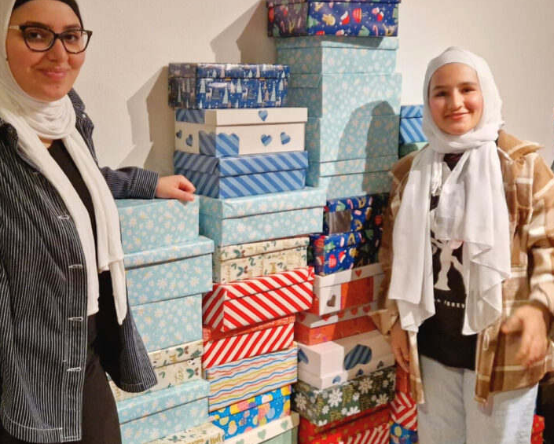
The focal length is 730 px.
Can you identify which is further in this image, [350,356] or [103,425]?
[350,356]

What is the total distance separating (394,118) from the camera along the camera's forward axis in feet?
6.71

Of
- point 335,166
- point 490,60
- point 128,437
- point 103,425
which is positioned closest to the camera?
point 103,425

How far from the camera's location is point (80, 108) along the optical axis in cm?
145

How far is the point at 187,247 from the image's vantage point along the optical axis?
5.53 ft

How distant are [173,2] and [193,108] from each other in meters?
0.29

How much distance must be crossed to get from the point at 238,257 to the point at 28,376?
70cm

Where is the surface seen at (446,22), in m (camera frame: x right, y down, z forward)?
(0.59, -0.70, 2.53)

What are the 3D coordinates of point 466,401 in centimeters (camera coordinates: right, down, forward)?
(50, 47, 188)

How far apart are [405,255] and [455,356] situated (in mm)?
294

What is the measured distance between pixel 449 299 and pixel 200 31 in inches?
37.4

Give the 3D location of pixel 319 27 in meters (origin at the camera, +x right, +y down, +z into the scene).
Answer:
(0.11, -0.49, 1.84)

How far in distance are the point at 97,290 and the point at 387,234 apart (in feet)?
3.08

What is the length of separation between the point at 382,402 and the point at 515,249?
640mm

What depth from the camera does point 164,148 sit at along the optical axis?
1.92 metres

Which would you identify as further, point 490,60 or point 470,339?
point 490,60

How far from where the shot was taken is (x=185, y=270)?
66.9 inches

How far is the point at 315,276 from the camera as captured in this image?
6.46 ft

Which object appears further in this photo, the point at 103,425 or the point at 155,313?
the point at 155,313

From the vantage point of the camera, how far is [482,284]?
1750 mm

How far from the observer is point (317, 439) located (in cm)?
205

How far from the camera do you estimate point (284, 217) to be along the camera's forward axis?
186 cm

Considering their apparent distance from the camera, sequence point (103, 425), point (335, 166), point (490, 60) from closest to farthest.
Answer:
point (103, 425) < point (335, 166) < point (490, 60)
